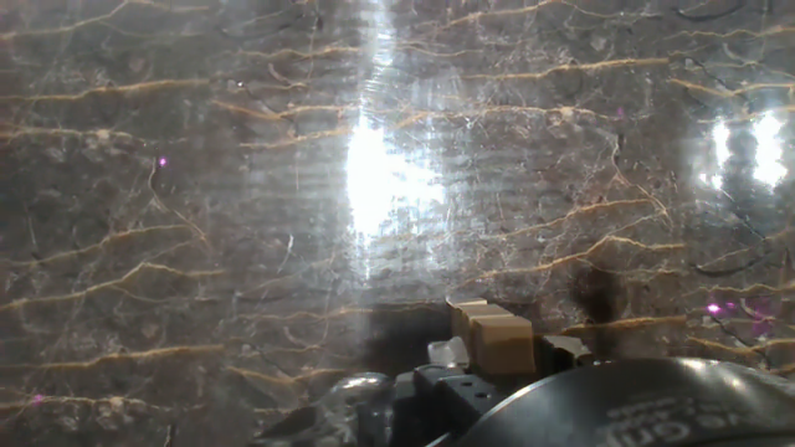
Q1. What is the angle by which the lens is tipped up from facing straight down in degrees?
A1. 1

